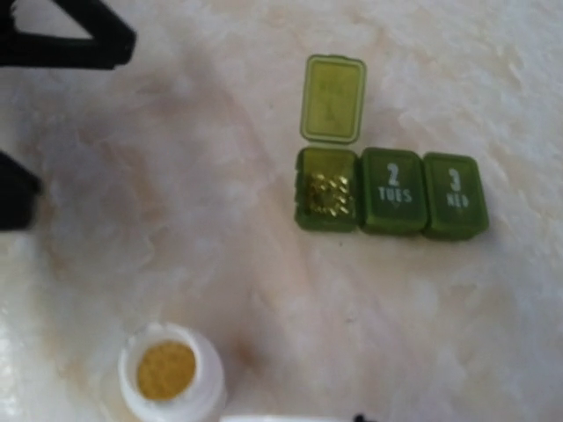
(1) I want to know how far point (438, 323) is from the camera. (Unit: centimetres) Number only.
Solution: 19.2
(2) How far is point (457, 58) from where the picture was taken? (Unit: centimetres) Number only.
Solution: 28.3
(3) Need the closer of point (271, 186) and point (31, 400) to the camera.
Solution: point (31, 400)
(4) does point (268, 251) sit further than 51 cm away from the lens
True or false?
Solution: false
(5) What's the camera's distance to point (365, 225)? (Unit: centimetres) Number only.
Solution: 19.6
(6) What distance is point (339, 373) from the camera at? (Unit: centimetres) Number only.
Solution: 18.0
